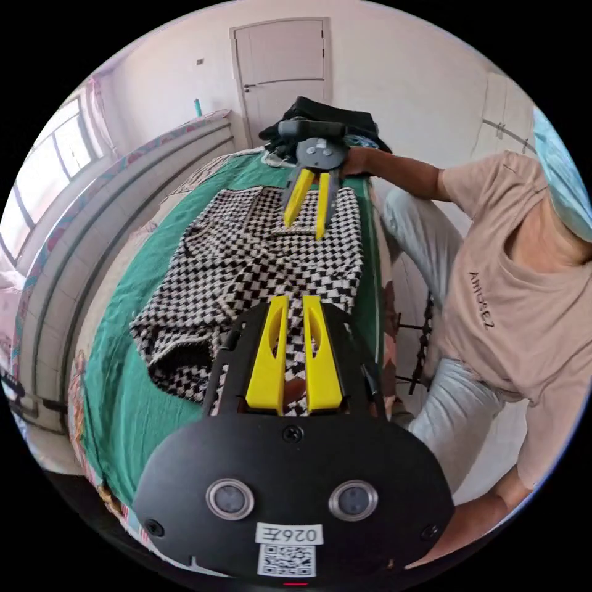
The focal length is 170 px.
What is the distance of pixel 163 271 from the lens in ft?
1.613

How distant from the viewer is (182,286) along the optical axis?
408 millimetres

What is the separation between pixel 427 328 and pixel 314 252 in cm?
55.8

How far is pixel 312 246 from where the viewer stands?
1.601 ft

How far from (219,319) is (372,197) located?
2.518ft

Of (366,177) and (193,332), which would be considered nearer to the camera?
(193,332)

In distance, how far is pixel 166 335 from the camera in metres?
0.347

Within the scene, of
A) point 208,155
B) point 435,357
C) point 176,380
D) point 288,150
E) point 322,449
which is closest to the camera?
point 322,449

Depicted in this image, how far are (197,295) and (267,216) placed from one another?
0.356m

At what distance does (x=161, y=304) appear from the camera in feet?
1.222

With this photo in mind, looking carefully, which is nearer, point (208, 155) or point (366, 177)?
point (366, 177)

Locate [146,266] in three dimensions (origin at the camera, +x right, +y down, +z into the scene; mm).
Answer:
(-567, -130, 496)

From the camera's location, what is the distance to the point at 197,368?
1.106 feet

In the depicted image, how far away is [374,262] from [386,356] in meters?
0.260

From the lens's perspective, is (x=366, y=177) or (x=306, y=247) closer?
(x=306, y=247)

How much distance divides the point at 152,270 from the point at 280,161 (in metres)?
0.877

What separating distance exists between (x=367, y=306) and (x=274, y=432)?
0.396 metres

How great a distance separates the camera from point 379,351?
0.347 meters

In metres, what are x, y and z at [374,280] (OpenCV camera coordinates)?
(0.205, -0.055, 0.435)

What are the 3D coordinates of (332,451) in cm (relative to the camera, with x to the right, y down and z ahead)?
(1.1, 4.8, 4.2)

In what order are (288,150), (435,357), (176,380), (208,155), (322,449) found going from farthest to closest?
(208,155)
(288,150)
(435,357)
(176,380)
(322,449)

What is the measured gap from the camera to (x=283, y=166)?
81.1cm

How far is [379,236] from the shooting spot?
530 mm
